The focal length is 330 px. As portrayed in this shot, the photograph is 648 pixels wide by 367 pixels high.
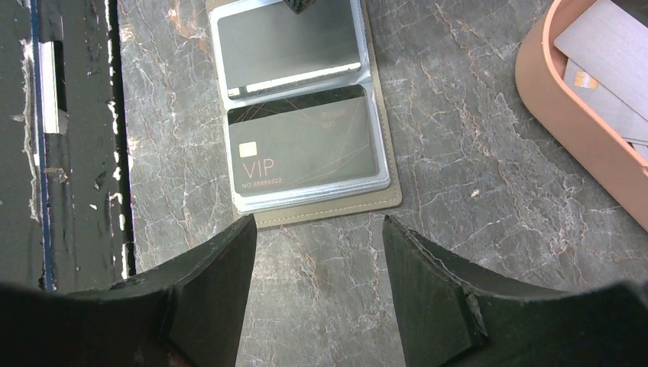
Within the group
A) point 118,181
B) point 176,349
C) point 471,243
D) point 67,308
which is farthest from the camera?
point 118,181

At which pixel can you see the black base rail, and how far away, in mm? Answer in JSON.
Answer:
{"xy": [69, 115], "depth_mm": 239}

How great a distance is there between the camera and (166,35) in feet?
0.757

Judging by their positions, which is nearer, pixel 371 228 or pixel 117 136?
pixel 371 228

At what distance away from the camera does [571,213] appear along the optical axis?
18.4 centimetres

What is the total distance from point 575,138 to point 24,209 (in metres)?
0.351

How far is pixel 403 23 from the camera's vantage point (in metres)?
0.205

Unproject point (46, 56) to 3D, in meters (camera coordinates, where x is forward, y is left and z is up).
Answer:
(0.244, 0.205, 0.096)

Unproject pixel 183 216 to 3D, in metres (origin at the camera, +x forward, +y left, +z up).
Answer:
(0.220, 0.093, -0.021)

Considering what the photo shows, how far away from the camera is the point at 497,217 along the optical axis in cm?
19.0

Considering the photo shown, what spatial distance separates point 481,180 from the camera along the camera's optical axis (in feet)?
0.631

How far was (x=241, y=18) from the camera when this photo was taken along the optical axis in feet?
0.684

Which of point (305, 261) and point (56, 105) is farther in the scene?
point (56, 105)

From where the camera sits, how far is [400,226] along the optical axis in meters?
0.125

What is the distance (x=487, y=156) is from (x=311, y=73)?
0.115m

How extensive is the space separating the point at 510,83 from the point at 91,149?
0.281 metres

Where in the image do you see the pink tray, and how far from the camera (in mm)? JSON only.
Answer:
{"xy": [565, 115], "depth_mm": 157}

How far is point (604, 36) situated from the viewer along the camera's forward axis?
174mm

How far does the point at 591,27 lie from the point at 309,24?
155 millimetres

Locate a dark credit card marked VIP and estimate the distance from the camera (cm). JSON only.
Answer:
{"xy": [306, 157], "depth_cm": 19.6}
